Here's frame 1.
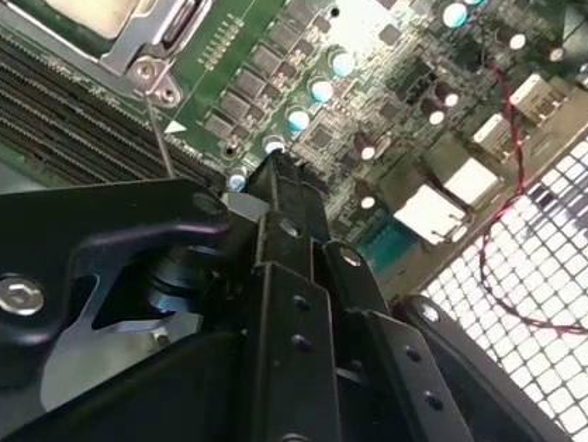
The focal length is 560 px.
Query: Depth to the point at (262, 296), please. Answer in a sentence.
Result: From where the picture was taken, the point at (262, 296) is about 3.5 inches away.
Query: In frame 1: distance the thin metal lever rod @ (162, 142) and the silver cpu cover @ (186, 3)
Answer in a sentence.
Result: Measured point to point, the thin metal lever rod @ (162, 142) and the silver cpu cover @ (186, 3) are 2.1 inches apart.
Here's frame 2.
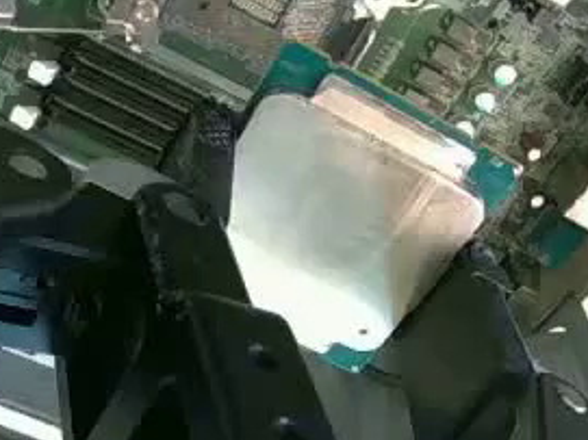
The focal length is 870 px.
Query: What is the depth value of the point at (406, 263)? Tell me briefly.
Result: The point at (406, 263) sits 5.9 inches from the camera.
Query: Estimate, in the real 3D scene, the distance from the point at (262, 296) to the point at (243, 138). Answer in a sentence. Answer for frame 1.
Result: Between the point at (262, 296) and the point at (243, 138), the distance is 5.5 inches.
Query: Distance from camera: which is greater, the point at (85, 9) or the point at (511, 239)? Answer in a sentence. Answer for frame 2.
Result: Between the point at (511, 239) and the point at (85, 9), the one that lies farther from the camera is the point at (511, 239).
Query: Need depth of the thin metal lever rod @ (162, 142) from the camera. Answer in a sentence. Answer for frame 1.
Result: Relative to the camera, the thin metal lever rod @ (162, 142) sits at a depth of 8.4 inches.
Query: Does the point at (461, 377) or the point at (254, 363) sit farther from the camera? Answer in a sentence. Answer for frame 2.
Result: From the camera's viewpoint, the farther of the point at (461, 377) and the point at (254, 363) is the point at (461, 377).
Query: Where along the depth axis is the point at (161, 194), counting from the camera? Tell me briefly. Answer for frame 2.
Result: The point at (161, 194) is at a depth of 4.5 inches.
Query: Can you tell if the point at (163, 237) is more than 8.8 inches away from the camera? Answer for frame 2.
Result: No.
